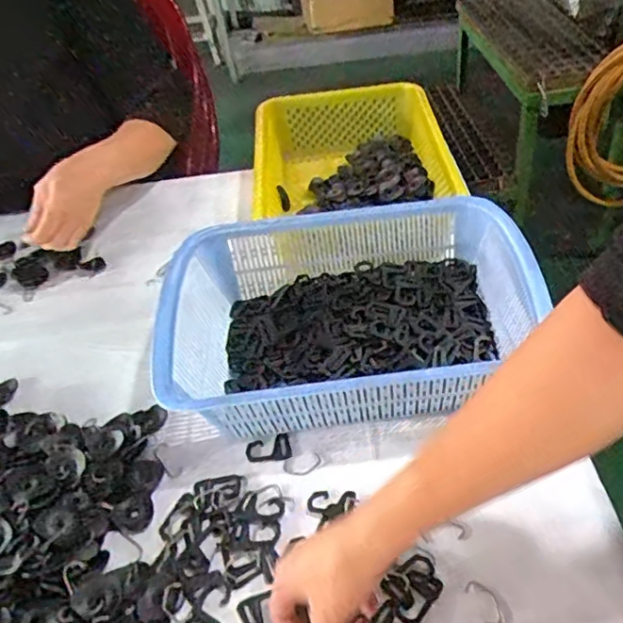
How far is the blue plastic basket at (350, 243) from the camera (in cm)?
59.4
